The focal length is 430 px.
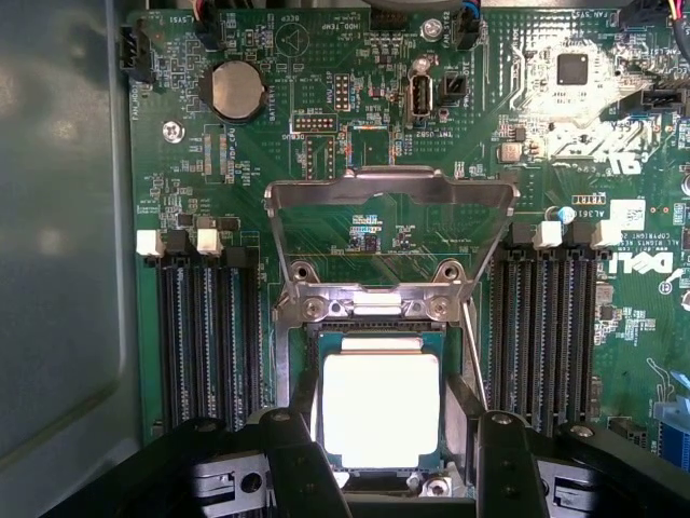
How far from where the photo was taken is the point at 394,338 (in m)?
0.154

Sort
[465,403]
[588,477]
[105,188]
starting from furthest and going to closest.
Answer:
[105,188] → [465,403] → [588,477]

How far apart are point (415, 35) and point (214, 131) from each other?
81 mm

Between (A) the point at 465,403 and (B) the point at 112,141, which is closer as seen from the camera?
(A) the point at 465,403

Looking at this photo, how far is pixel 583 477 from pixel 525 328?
0.235 ft

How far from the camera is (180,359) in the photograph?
0.521 feet

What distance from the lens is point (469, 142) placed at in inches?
6.11

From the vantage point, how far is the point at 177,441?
0.095 m

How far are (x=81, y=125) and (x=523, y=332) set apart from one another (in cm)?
16.7

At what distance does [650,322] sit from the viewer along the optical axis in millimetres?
160

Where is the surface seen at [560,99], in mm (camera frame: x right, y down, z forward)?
(79, -60, 154)

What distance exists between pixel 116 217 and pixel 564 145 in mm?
165

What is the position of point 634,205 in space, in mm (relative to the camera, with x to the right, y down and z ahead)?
(108, -22, 157)

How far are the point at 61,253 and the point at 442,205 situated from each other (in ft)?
0.410

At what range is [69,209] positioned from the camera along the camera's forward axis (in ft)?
0.413

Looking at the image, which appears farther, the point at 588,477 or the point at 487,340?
the point at 487,340

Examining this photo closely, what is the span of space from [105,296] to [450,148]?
0.435ft

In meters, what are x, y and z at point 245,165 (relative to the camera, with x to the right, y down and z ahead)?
(-0.037, -0.036, 0.156)

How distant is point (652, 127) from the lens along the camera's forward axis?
0.154m

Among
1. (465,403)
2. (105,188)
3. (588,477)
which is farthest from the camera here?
(105,188)

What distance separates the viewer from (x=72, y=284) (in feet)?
0.418

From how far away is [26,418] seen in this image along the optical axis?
10.8 cm

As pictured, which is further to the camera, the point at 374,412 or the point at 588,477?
the point at 374,412
